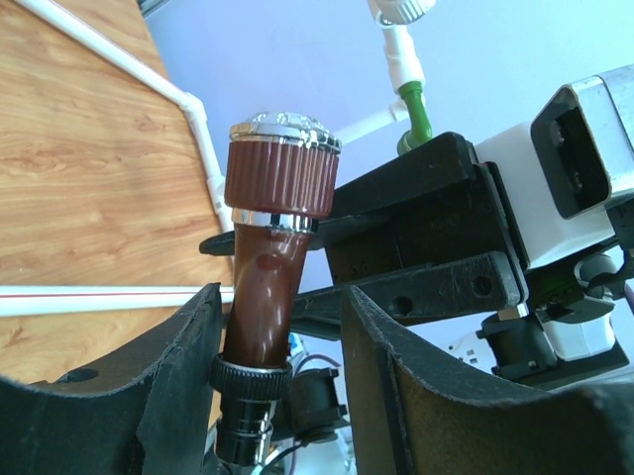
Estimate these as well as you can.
the spot at (264,378) depth from viewpoint: 11.5 centimeters
the spot at (310,271) vs the spot at (484,353) nearer: The spot at (484,353)
the spot at (264,378) → the spot at (484,353) length: 46.7 centimeters
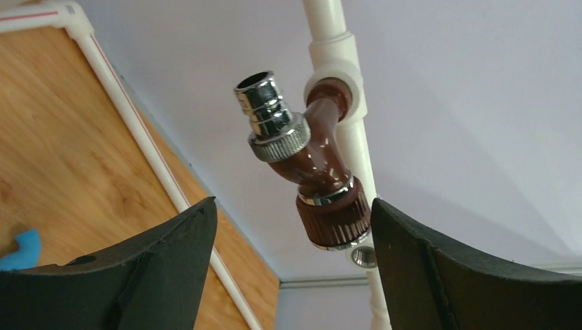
the spot at (88,236) depth from viewpoint: 41.0 centimeters
the spot at (66,129) vs the spot at (220,275) nearer: The spot at (66,129)
the spot at (55,97) → the spot at (88,236) length: 19.4 centimeters
